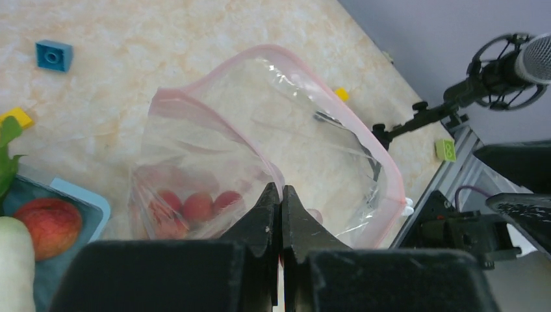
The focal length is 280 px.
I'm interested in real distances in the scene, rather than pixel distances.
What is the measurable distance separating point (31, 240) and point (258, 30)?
1.495ft

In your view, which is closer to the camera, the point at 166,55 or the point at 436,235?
the point at 166,55

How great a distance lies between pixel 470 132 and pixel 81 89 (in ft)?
2.636

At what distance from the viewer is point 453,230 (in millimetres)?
447

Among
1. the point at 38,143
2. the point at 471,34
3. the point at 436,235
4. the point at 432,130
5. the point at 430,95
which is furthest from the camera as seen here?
the point at 430,95

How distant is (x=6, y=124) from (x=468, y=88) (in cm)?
51.6

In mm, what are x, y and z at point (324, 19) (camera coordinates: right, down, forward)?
(95, -291, 597)

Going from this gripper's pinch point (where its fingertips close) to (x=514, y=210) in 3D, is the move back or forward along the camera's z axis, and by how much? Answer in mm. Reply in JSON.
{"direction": "forward", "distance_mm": 30}

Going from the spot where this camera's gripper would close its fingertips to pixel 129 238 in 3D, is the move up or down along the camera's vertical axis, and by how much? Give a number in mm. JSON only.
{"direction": "down", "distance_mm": 89}

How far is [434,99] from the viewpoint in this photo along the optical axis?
2.299ft

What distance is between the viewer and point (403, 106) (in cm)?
62.1

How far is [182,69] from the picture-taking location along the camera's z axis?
45.3 centimetres

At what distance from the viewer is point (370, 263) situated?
0.105 ft

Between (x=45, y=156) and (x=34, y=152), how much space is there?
0.013 meters

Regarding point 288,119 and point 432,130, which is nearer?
point 288,119

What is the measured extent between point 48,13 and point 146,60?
141 mm

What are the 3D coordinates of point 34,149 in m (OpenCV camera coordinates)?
(-0.313, -0.009, 0.353)

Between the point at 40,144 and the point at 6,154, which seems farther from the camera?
the point at 40,144

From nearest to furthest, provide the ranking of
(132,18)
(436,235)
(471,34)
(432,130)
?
(132,18) → (436,235) → (471,34) → (432,130)

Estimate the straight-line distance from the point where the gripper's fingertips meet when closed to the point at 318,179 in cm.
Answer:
36.4

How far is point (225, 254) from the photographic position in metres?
0.033

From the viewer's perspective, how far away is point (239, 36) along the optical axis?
508mm

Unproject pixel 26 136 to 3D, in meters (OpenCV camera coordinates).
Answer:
(-0.323, -0.024, 0.353)

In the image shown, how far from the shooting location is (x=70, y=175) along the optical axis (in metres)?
0.361

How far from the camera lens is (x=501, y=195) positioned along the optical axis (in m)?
0.180

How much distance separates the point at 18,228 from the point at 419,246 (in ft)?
1.892

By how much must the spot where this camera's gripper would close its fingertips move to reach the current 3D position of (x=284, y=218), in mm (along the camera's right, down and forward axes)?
(2, 2, -52)
